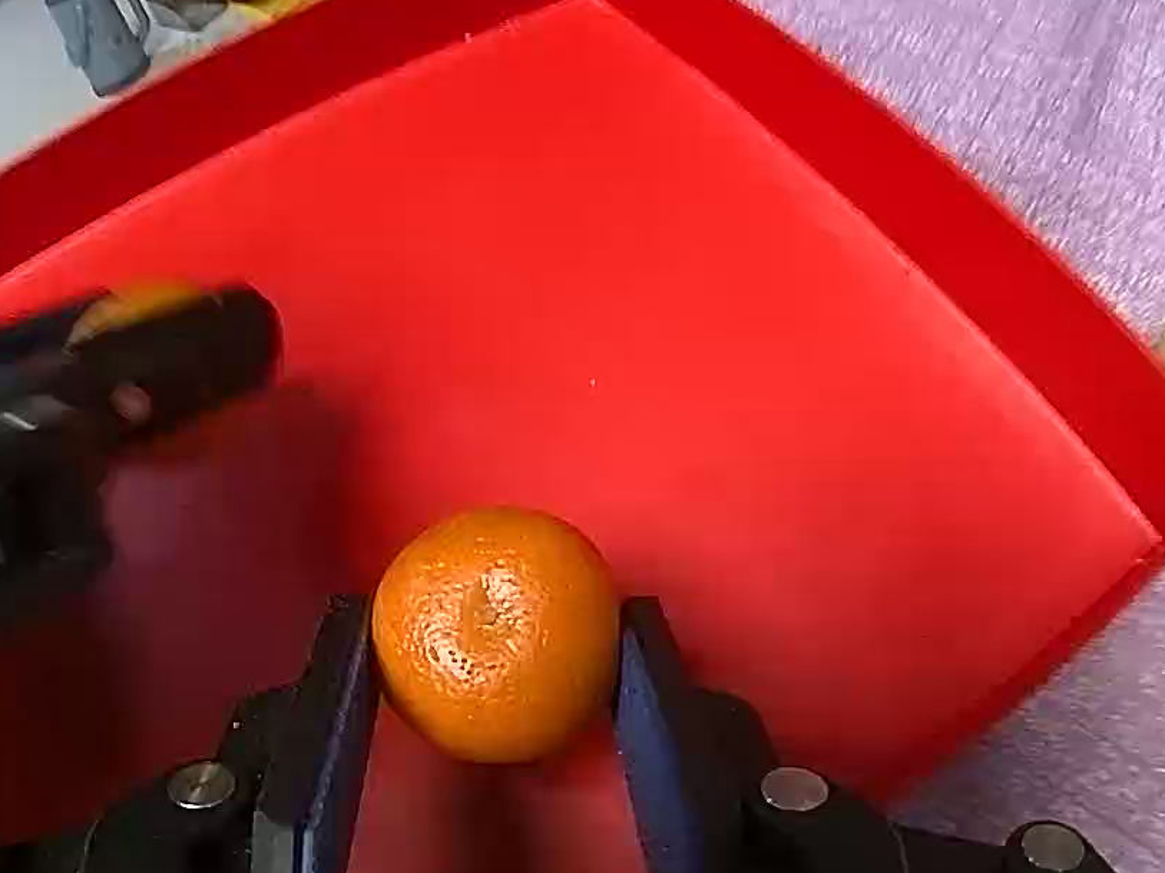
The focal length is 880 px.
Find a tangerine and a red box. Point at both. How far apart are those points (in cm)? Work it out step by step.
Tangerine: at (495, 635), depth ≈ 10.8 cm
Red box: at (785, 320), depth ≈ 17.9 cm
Gap in the image plane ≈ 7.8 cm
Depth gap = 17.9 - 10.8 = 7.1 cm
Total distance = sqrt(gap in the image plane^2 + depth gap^2) = sqrt(7.8^2 + 7.1^2) = 10.5 cm
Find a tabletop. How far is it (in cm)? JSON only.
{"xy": [1000, 5], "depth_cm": 23.5}
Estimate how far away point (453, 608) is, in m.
0.111
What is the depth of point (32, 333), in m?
0.154
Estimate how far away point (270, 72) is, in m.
0.237
